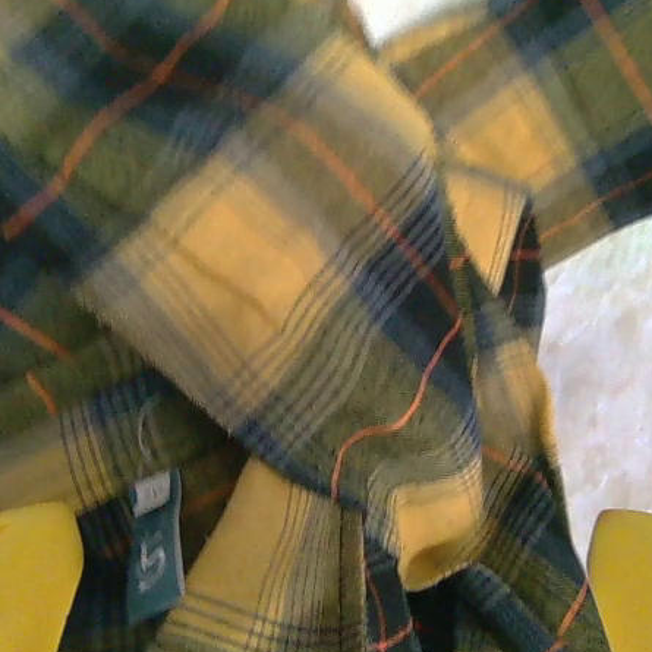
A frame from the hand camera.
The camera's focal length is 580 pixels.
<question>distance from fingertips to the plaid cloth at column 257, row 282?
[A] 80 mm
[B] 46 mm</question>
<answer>A</answer>
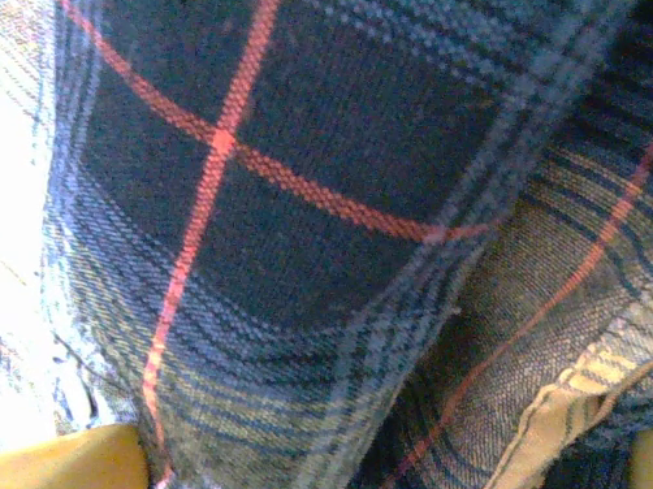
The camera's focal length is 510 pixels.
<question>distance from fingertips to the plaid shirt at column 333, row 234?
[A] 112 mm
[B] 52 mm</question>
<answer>B</answer>
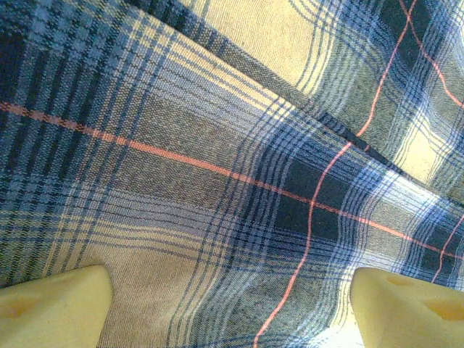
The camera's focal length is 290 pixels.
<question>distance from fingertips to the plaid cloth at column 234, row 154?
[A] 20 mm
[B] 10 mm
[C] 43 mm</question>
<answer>C</answer>
